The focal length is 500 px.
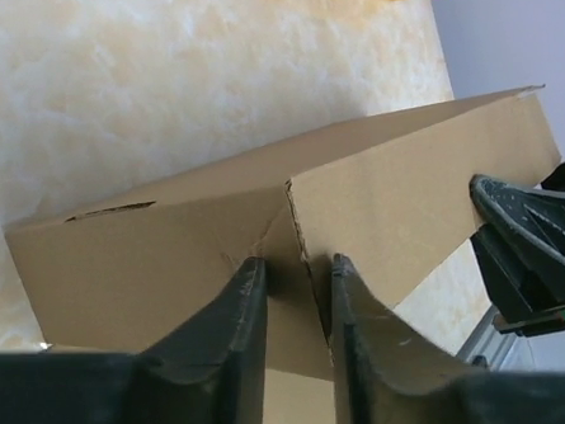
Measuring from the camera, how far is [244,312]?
10.1 cm

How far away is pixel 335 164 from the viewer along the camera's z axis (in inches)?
6.27

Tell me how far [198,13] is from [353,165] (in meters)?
0.252

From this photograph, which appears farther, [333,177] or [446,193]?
[446,193]

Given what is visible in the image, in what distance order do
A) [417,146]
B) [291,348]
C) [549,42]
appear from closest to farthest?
[291,348] < [417,146] < [549,42]

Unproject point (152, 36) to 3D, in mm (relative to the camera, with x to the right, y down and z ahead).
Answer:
(-86, -117, 330)

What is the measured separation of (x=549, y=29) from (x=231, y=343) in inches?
30.69

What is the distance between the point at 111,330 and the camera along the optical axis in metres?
0.213

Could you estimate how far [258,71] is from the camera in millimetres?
406

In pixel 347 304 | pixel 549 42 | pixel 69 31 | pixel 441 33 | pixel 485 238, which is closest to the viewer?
pixel 347 304

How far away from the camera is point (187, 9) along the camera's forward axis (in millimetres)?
356

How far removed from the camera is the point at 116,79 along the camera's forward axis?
0.305 m

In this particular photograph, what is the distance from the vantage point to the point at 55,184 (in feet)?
0.881

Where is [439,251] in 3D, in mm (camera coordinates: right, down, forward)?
(66, 17, 207)

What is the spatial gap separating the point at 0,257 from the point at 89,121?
90 mm

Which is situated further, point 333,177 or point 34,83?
point 34,83

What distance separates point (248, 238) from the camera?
0.153m

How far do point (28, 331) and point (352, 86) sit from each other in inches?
15.09

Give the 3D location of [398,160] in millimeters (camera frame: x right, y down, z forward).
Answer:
(45, -20, 191)

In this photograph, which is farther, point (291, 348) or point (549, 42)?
point (549, 42)

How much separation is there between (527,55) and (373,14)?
0.295 metres

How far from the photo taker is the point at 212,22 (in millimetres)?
374

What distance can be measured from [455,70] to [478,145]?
58.6 cm
